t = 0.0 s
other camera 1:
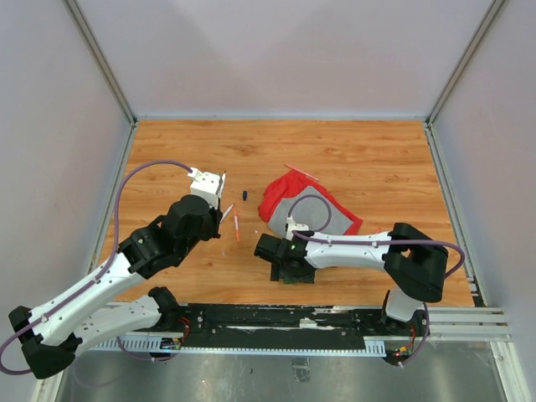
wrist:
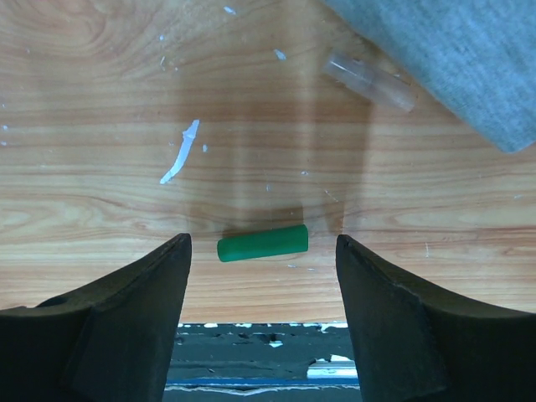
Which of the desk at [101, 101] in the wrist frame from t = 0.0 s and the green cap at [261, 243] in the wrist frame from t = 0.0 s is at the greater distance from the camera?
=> green cap
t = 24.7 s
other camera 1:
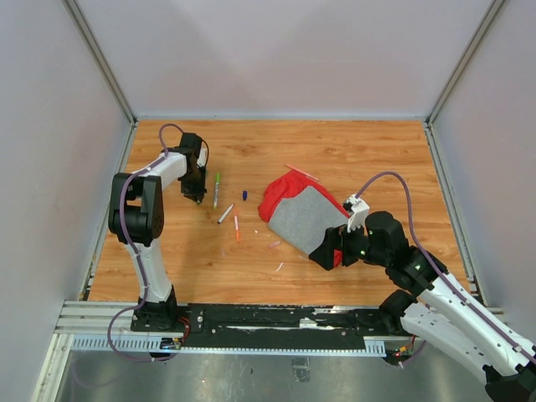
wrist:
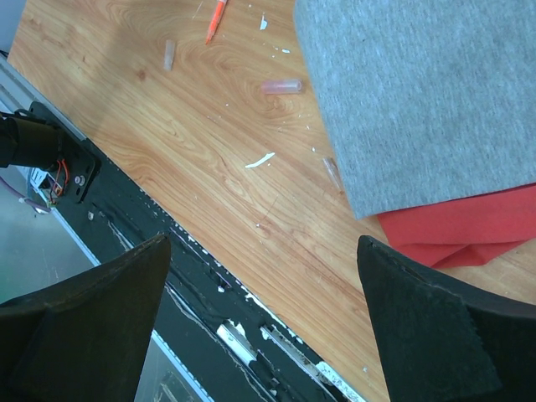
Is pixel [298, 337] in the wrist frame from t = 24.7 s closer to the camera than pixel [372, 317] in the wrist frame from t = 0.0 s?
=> no
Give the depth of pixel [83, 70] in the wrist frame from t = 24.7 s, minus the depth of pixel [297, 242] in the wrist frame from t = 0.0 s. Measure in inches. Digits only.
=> 12.4
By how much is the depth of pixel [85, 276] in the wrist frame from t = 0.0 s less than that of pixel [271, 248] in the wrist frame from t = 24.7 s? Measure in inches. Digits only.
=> 5.2
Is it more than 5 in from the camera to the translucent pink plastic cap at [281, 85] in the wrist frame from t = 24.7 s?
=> yes
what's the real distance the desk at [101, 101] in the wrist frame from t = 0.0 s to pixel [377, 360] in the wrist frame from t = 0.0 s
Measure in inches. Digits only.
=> 5.1
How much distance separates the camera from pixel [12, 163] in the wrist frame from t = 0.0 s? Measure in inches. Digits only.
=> 5.4
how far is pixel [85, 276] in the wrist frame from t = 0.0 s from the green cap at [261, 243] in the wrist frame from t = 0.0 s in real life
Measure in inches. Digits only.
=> 3.9
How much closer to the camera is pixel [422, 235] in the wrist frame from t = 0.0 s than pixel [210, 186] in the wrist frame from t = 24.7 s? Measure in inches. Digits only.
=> 7.6
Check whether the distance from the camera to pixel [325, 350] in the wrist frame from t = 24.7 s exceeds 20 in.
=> no
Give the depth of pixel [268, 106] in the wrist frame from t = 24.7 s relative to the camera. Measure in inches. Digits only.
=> 12.4
